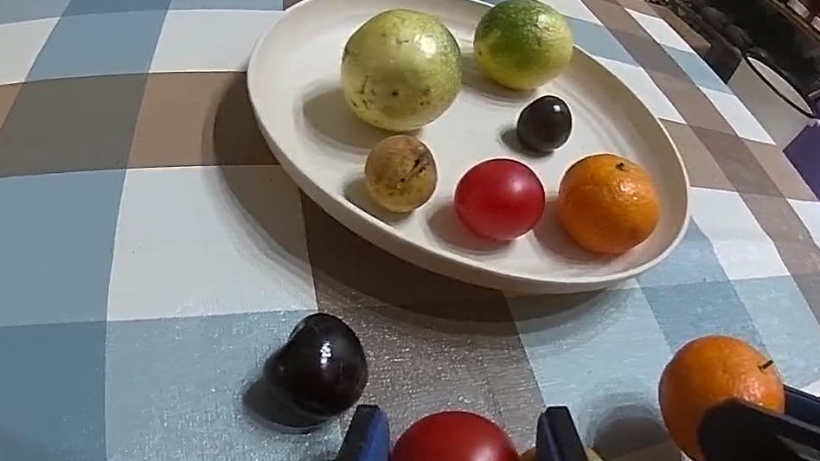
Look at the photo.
1. After turning the image a quarter turn counterclockwise, would the orange at (709, 372) sit below or above the small tan fruit at (401, 173)?
above
2. Pulling the orange at (709, 372) to centre it in the picture: is the leading edge its left or right side?
left
